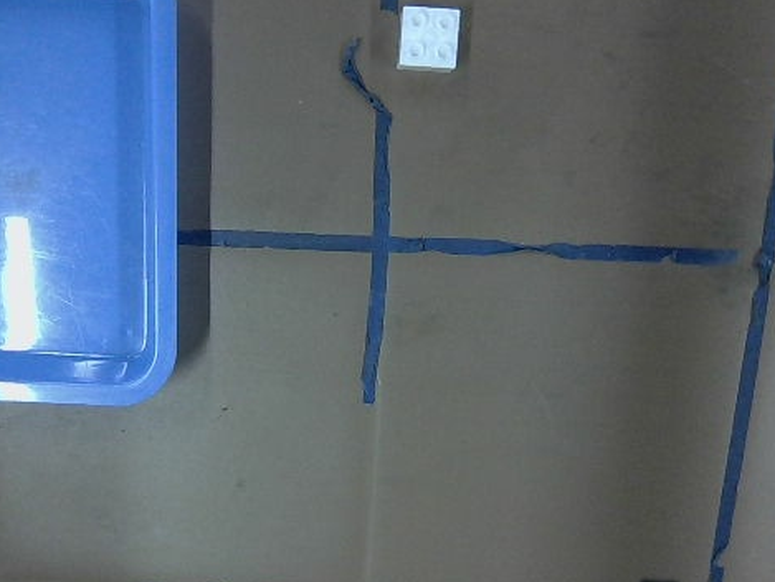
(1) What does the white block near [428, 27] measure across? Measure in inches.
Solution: 1.3
